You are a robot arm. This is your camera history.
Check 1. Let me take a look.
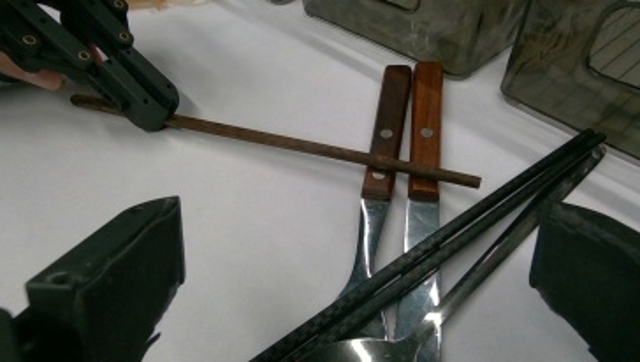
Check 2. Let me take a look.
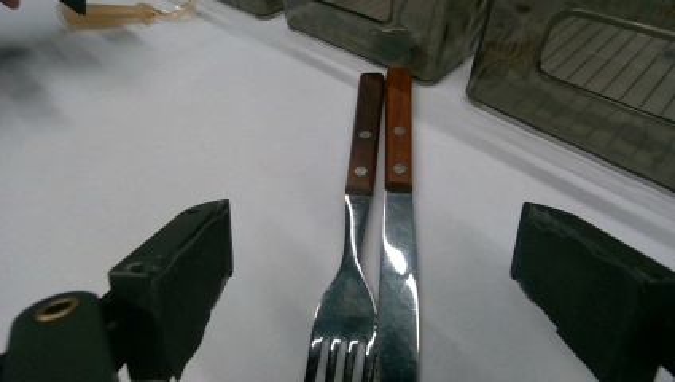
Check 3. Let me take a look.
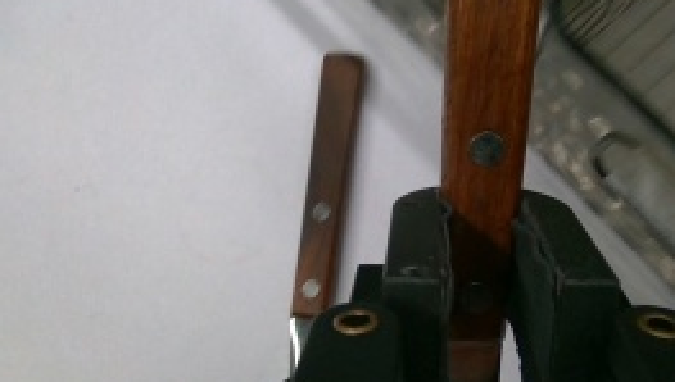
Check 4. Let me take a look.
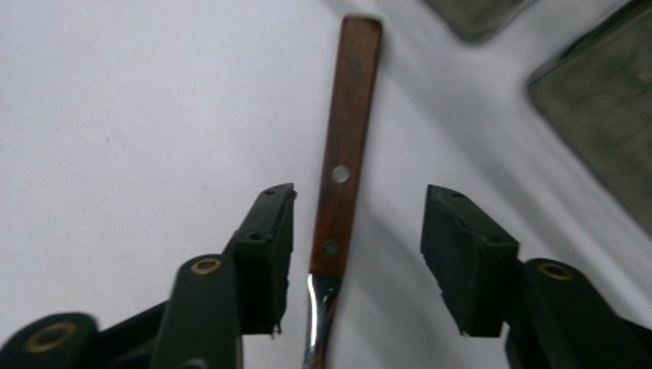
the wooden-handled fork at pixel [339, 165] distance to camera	121 mm.
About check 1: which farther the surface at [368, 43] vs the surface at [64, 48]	The surface at [368, 43].
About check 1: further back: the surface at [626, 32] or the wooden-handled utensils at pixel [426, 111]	The wooden-handled utensils at pixel [426, 111].
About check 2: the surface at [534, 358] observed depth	117 mm.
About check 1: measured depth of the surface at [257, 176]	188 mm.
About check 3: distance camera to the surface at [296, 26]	225 mm.
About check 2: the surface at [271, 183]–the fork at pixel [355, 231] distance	53 mm.
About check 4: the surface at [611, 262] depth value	121 mm.
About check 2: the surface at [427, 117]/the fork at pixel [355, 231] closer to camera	The fork at pixel [355, 231].
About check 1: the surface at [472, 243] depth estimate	152 mm.
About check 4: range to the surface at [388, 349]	122 mm.
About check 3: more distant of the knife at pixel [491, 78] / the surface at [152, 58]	The surface at [152, 58].
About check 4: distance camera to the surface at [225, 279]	63 mm.
